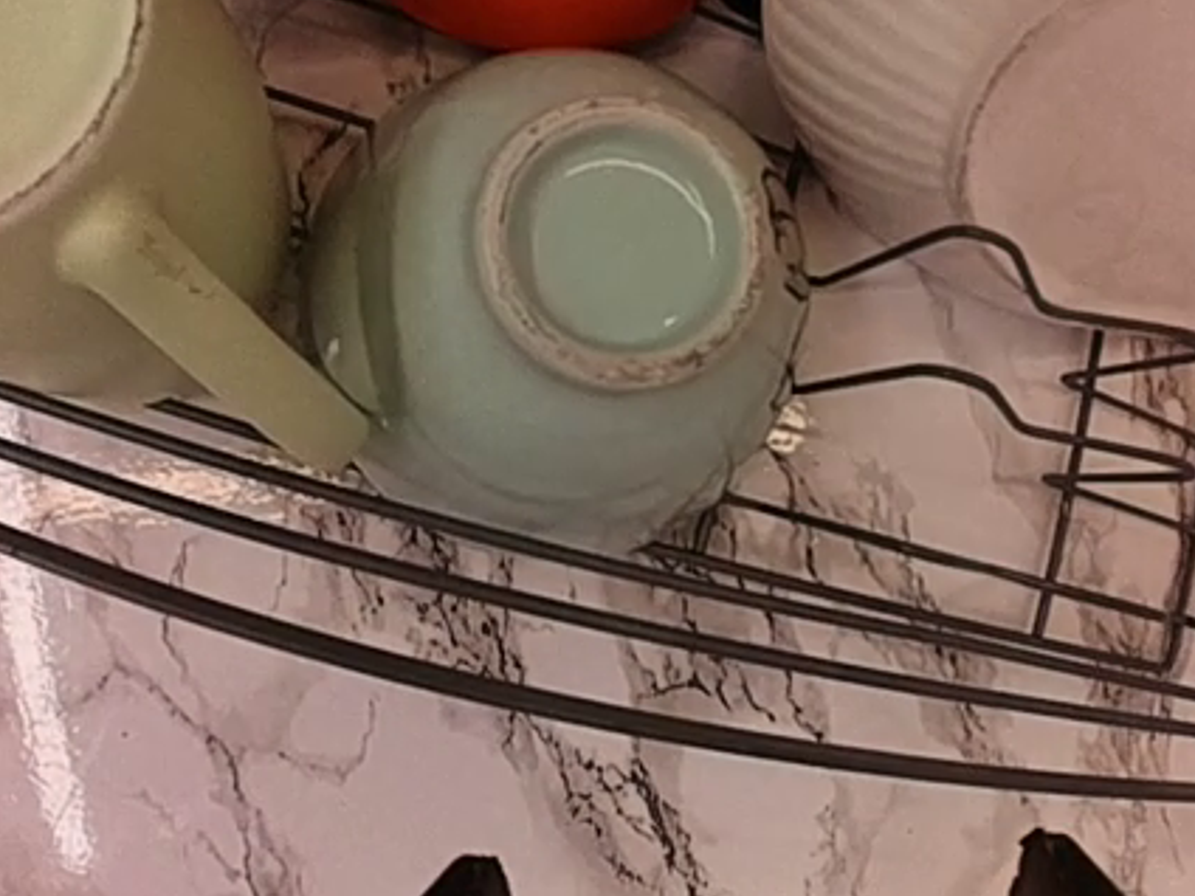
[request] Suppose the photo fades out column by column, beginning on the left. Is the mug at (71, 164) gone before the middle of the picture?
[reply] yes
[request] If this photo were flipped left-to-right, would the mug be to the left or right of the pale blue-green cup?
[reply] right
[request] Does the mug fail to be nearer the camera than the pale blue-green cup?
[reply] no
